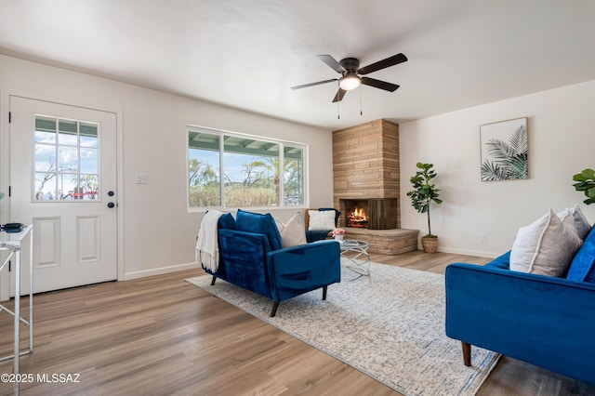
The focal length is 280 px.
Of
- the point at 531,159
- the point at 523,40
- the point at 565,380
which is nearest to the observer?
the point at 565,380

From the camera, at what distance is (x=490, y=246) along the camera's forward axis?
4.55 meters

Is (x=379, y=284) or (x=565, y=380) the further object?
(x=379, y=284)

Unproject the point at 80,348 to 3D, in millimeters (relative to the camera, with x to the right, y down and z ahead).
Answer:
(-1512, 1046, 1931)

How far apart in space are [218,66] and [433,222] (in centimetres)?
450

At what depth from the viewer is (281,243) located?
2.49 m

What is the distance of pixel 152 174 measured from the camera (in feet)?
12.5

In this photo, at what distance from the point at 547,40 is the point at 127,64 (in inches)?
170

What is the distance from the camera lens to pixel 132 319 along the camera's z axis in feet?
7.83

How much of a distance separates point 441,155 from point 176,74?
4541mm

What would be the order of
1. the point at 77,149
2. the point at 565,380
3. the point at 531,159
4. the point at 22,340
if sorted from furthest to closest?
the point at 531,159 > the point at 77,149 > the point at 22,340 > the point at 565,380

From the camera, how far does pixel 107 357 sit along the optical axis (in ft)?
5.94

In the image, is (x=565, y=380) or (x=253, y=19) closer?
(x=565, y=380)

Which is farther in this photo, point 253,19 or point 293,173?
point 293,173

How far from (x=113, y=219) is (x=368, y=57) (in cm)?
361

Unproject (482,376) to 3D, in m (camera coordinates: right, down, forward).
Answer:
(1.04, 1.00, 1.56)

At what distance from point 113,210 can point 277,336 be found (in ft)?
9.04

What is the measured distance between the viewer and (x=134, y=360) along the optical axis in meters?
1.77

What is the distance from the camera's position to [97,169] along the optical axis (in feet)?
11.2

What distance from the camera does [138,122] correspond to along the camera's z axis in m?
3.70

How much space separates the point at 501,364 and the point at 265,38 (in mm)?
3087

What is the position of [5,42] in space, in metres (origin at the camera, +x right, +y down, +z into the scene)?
(-2.78, -1.48, 2.63)

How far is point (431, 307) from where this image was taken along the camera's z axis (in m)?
2.56
